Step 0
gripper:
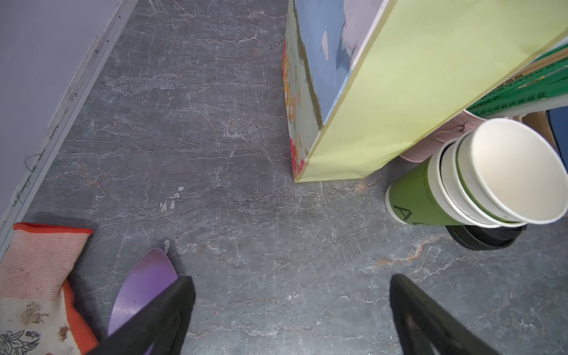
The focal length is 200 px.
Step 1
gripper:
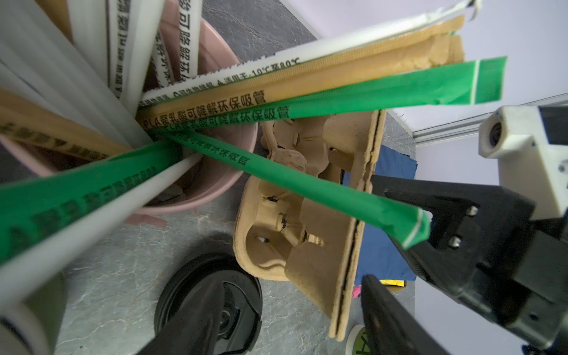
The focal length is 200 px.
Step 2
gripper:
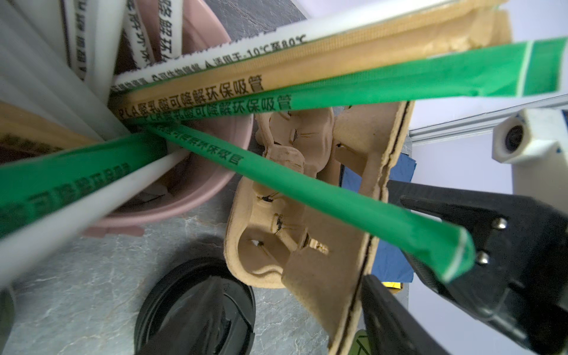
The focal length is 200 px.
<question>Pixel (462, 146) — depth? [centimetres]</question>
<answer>52.7 cm.</answer>
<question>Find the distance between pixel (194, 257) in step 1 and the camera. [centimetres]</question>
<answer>19.1 cm.</answer>
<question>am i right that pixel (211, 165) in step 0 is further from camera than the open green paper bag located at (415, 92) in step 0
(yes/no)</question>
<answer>Yes.</answer>
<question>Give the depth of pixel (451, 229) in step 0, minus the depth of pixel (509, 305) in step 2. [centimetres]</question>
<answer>19.4 cm.</answer>
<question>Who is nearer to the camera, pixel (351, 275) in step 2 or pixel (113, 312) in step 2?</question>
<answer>Pixel (351, 275) in step 2.</answer>
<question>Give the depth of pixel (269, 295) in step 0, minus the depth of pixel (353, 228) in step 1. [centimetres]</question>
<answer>12.5 cm.</answer>
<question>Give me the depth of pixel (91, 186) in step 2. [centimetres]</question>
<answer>6.2 cm.</answer>
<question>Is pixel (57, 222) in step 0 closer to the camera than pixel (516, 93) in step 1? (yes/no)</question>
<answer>Yes.</answer>
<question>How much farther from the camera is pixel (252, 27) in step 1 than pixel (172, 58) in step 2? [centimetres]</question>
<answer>16.9 cm.</answer>
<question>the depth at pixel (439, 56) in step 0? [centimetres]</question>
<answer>10.9 cm.</answer>
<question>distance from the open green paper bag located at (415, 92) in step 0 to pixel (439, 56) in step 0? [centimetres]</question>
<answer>2.6 cm.</answer>
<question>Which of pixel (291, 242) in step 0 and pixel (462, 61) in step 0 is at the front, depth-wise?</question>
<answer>Pixel (462, 61) in step 0.</answer>
